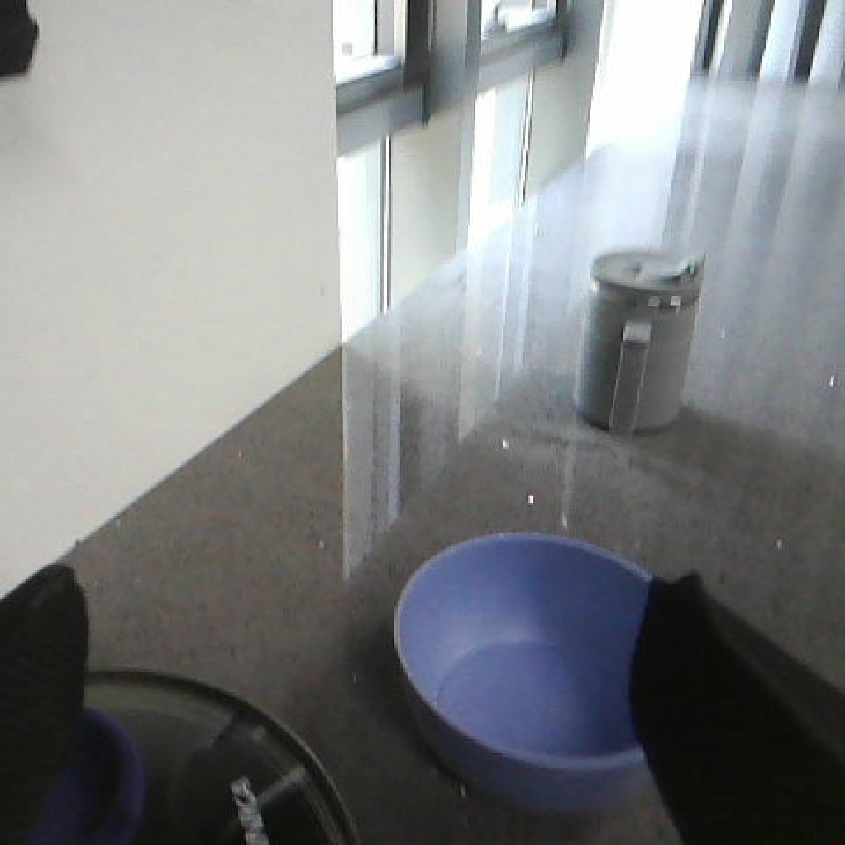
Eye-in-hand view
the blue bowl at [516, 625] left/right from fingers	Right 9.1 cm
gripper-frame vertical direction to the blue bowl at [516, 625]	Down
